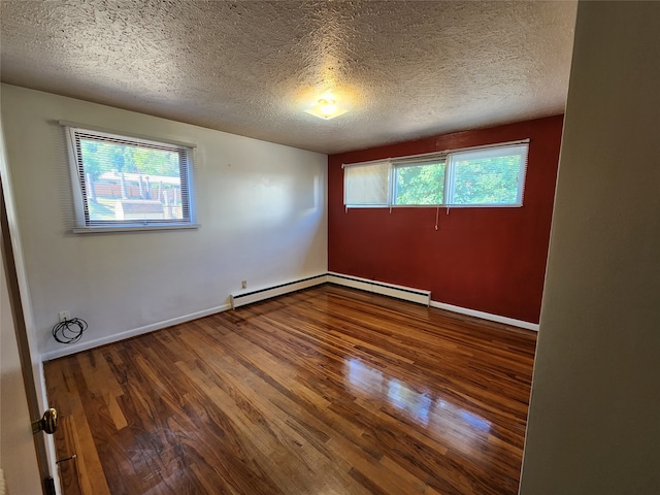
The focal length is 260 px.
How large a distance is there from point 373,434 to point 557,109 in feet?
10.4

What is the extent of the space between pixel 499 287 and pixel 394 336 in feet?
4.71

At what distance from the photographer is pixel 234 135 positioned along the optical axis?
3334 mm

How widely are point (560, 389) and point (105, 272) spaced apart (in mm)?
3331

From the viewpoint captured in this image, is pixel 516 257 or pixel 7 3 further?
pixel 516 257

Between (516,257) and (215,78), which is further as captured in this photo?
(516,257)

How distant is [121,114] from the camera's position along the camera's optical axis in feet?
8.17

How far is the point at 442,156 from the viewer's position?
3281 millimetres

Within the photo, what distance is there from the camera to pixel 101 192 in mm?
2445

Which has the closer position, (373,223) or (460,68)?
(460,68)

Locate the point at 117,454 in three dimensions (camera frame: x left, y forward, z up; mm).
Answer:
(1168, 1434, -1134)

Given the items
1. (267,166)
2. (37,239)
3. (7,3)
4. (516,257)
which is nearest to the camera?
(7,3)

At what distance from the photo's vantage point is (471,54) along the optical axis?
62.5 inches

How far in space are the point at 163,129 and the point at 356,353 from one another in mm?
3028

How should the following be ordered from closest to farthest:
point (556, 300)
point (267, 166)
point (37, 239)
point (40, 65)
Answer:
point (556, 300) < point (40, 65) < point (37, 239) < point (267, 166)

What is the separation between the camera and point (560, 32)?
1.39 meters

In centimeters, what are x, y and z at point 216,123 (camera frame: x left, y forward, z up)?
(127, 290, 138)

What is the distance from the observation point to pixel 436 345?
2574 millimetres

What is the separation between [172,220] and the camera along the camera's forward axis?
9.70ft

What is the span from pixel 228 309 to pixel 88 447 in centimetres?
203

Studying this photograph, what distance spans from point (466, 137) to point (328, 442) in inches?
132

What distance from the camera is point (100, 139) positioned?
7.89 ft

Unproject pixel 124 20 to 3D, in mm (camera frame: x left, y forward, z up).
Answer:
(1041, 1322, 1150)
